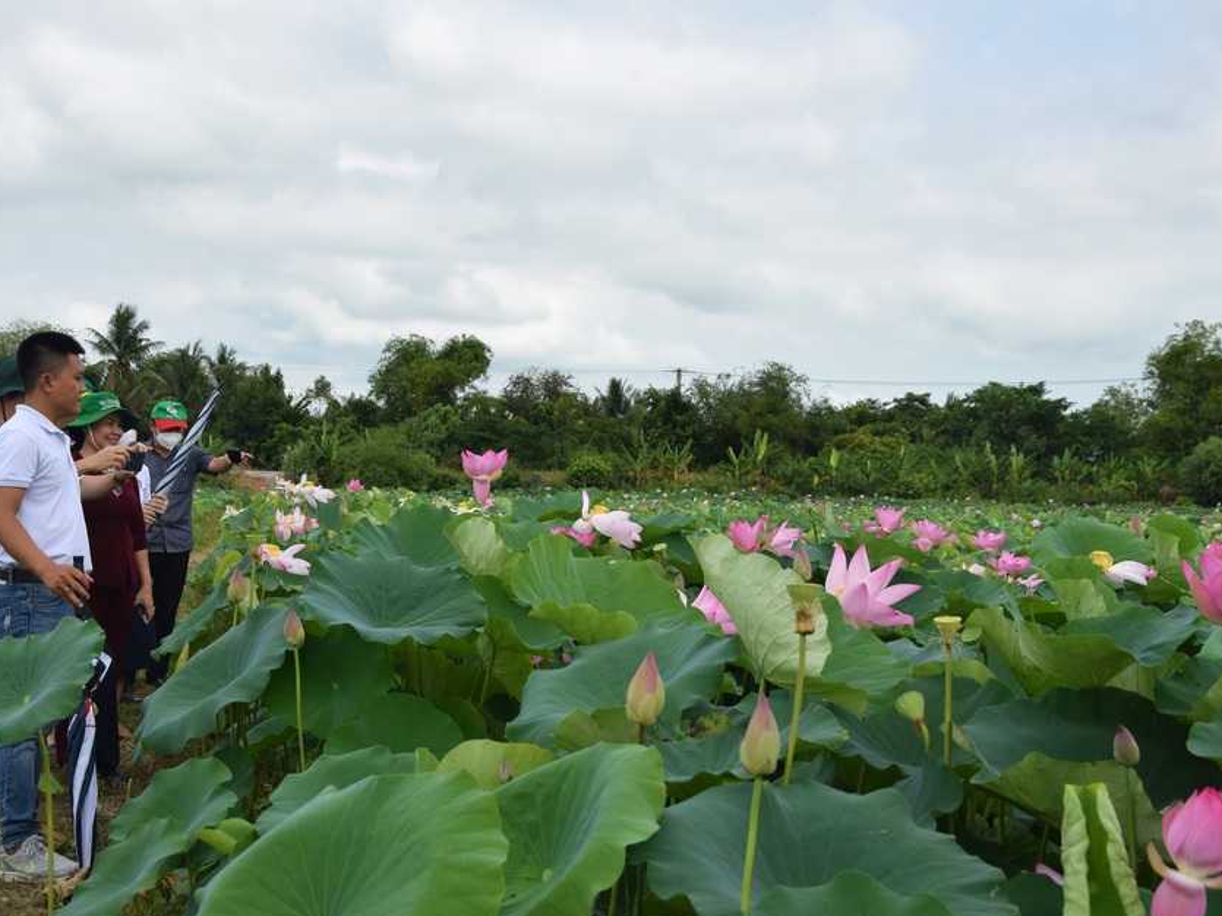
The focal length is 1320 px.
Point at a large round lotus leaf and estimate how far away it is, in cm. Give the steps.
Position in the image: (815, 849)
Opposite edges: (647, 840), (1003, 877)
Apparent size = √((1003 - 647)² + (877 - 840)²) = 358 px
Real size ≈ 57.5 cm
Distance = focal length · real size / apparent size = 1320 · 57.5 / 358 = 212.0 cm
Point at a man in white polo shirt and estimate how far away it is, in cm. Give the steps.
Position in the image: (34, 562)
Opposite edges: (16, 877), (47, 329)
Apparent size = √((47 - 16)² + (877 - 329)²) = 549 px
Real size ≈ 179.9 cm
Distance = focal length · real size / apparent size = 1320 · 179.9 / 549 = 432.5 cm
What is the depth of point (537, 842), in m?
2.191
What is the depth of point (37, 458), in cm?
429.9
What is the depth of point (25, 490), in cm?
429.9
